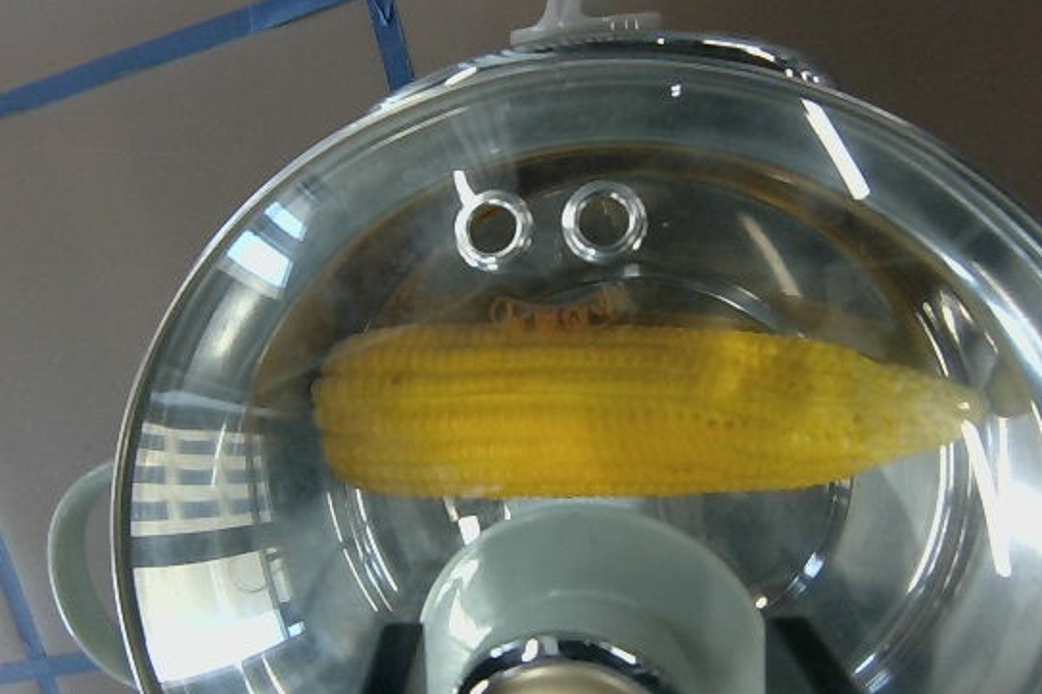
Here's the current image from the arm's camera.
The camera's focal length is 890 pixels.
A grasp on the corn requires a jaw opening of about 4.6 cm.
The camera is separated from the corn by 24.6 cm.
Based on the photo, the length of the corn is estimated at 17.7 cm.
